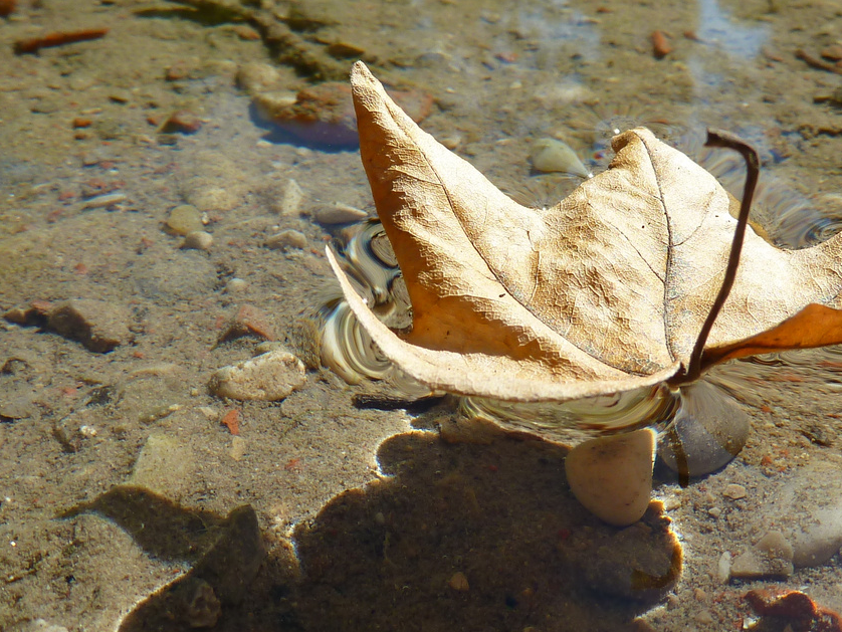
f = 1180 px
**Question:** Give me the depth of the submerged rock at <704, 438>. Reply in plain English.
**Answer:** Looking through the camera, the submerged rock at <704, 438> is about 27.1 cm away.

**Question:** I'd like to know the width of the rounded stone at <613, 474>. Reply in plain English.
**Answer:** A grasp on the rounded stone at <613, 474> requires a jaw opening of about 2.0 cm.

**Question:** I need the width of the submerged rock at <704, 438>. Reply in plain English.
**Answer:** From the image, the width of the submerged rock at <704, 438> is estimated at 2.2 cm.

